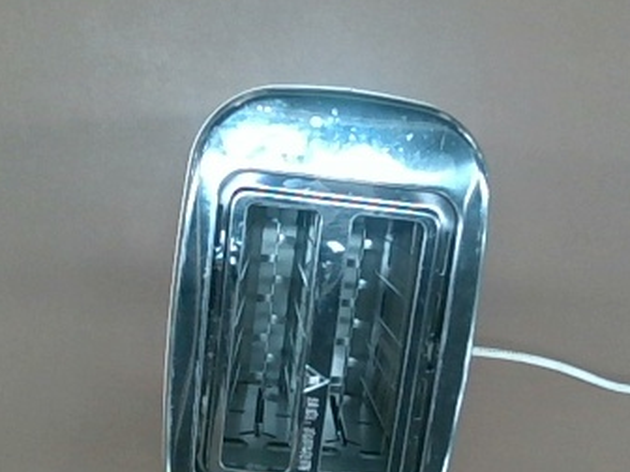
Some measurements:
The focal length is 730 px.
Input: closest to cam between the spot at pixel 203,162 and the spot at pixel 529,23?
Output: spot at pixel 203,162
Input: Out of the spot at pixel 615,414 and the spot at pixel 364,216, which one is the farther away?
Output: spot at pixel 615,414
Input: What's the camera depth reading for the spot at pixel 220,75? [cm] Roughly is fine. Digits only.
Output: 53
